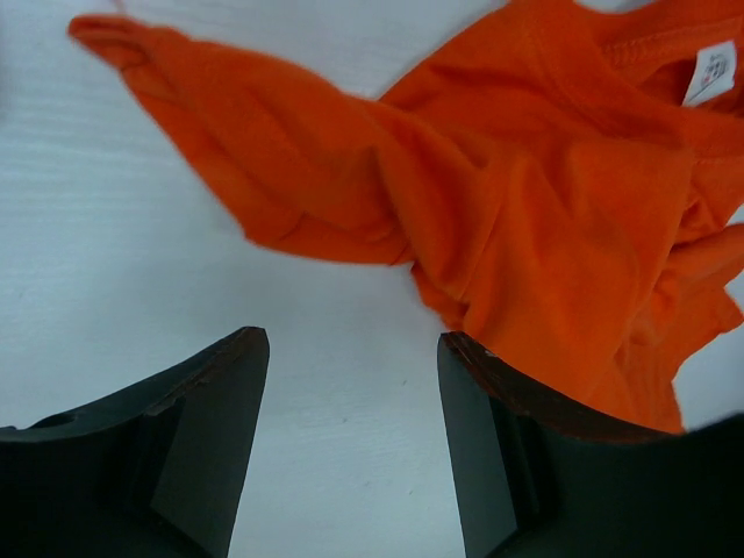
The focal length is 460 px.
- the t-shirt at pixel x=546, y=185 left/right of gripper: Right
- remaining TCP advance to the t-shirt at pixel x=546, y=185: 0.062 m
